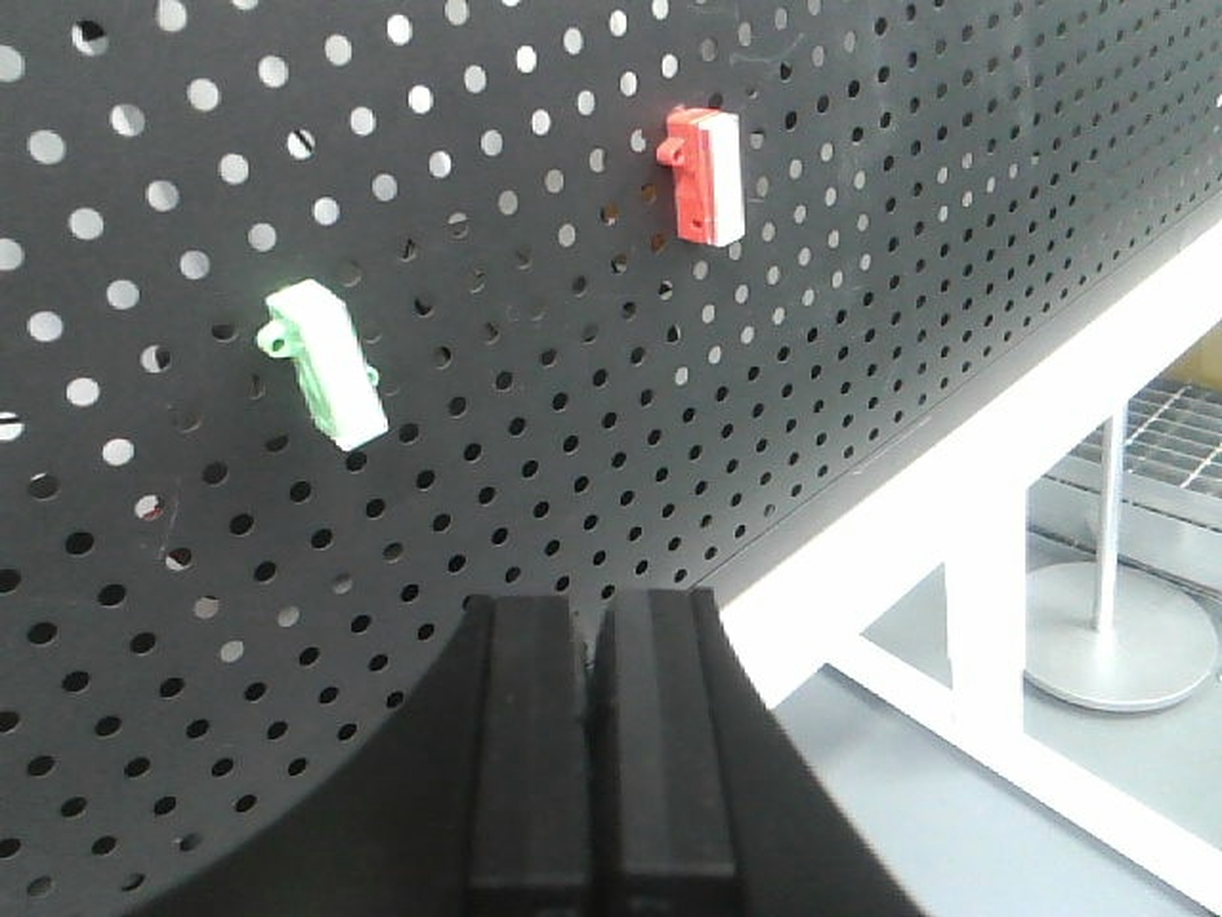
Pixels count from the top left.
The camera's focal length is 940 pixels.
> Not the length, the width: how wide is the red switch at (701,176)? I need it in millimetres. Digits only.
20
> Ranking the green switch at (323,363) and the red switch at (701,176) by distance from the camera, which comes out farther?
red switch
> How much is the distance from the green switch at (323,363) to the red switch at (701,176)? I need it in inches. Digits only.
4.9
